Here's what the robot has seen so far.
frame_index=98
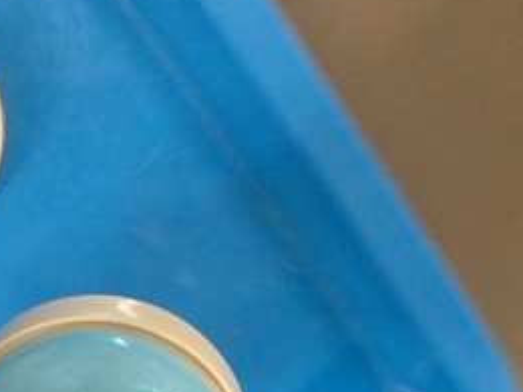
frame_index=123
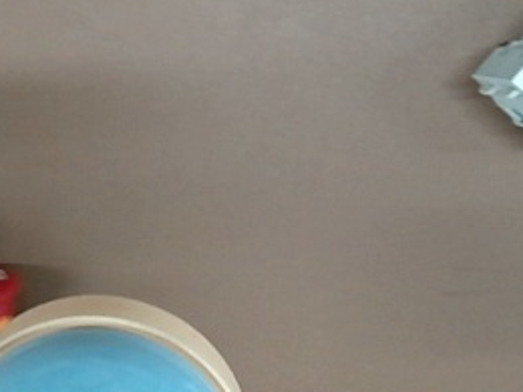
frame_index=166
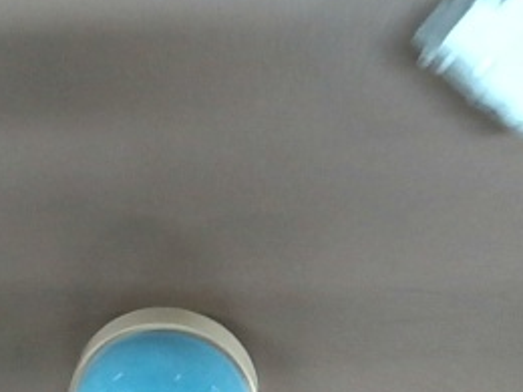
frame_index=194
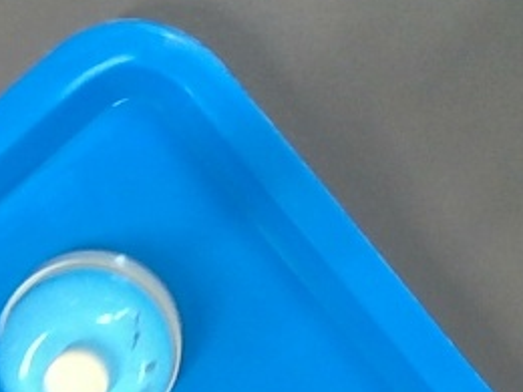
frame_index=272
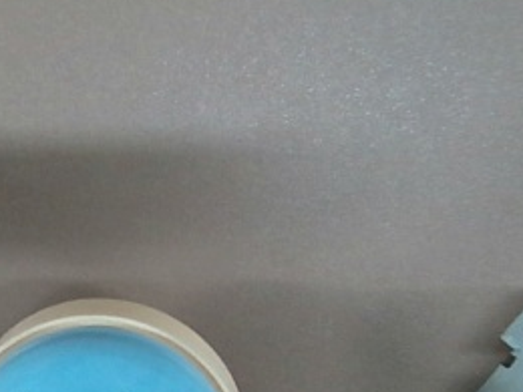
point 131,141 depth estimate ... 8.4 inches
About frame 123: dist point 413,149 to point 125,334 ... 8.2 inches
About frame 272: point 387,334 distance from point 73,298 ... 3.5 inches
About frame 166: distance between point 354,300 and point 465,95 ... 2.9 inches
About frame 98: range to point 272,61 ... 7.5 inches
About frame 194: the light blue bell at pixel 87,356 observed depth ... 9.2 inches
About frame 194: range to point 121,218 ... 10.7 inches
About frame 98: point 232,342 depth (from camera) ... 9.0 inches
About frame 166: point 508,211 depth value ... 10.1 inches
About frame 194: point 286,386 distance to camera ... 11.2 inches
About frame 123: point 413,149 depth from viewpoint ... 13.0 inches
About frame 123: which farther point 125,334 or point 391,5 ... point 391,5
